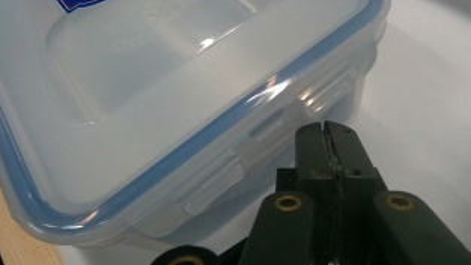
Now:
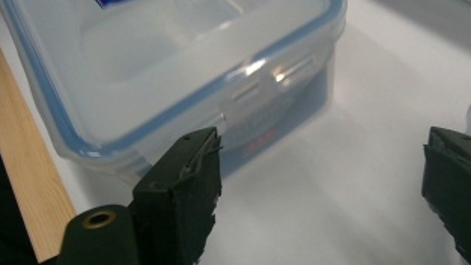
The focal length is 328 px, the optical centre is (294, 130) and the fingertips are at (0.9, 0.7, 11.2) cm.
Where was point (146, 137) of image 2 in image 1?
[139, 199]
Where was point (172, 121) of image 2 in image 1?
[173, 172]
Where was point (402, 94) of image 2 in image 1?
[444, 96]
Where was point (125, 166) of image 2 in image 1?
[113, 237]
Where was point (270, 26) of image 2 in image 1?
[292, 28]
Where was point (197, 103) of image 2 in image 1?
[207, 143]
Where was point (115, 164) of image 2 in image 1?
[98, 239]
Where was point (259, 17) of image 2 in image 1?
[278, 17]
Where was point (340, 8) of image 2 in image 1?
[383, 2]
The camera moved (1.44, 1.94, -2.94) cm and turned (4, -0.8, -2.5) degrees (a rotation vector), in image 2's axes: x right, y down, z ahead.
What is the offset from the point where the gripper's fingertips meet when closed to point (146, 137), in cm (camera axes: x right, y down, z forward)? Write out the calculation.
In image 1: (139, 199)
Lens distortion: small
Without the rotation = (139, 199) rotated by (-4, 0.8, 2.5) degrees = (139, 216)
Disparity in y = 216 - 137 = 79 px
Pixels from centre = 216 - 130 = 86 px
Depth = (focal length · move down - pixels from centre · move ahead) / disparity = (328 · 1.94 - 86 · (-2.94)) / 79 = (636.32 - (-252.84)) / 79 = 889.16 / 79 = 11.3 cm
Right of the camera = (x - centre x) · depth / focal length = (146 - 294) · 11.3 / 328 = -5.1 cm
Down from the camera = (y - centre y) · depth / focal length = (137 - 130) · 11.3 / 328 = 0.2 cm
Offset = (right, down, depth) - fingertips = (-5.1, 0.2, 11.3) - (0.9, 0.7, 11.2) = (-6.0, -0.5, 0.1) cm
Would the fingertips close on that exact spot? no
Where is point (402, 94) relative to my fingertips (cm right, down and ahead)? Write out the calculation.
In image 1: (444, 96)
Lens distortion: small
Without the rotation = (444, 96) rotated by (-4, 0.8, 2.5) degrees = (450, 126)
Disparity in x = 450 - 402 = 48 px
Pixels from centre = 450 - 294 = 156 px
Depth = (focal length · move right - pixels from centre · move ahead) / disparity = (328 · 1.44 - 156 · (-2.94)) / 48 = (472.32 - (-458.64)) / 48 = 930.96 / 48 = 19.4 cm
Right of the camera = (x - centre x) · depth / focal length = (402 - 294) · 19.4 / 328 = 6.4 cm
Down from the camera = (y - centre y) · depth / focal length = (94 - 130) · 19.4 / 328 = -2.1 cm
Offset = (right, down, depth) - fingertips = (6.4, -2.1, 19.4) - (0.9, 0.7, 11.2) = (5.5, -2.8, 8.2) cm
Would the fingertips close on that exact spot? no
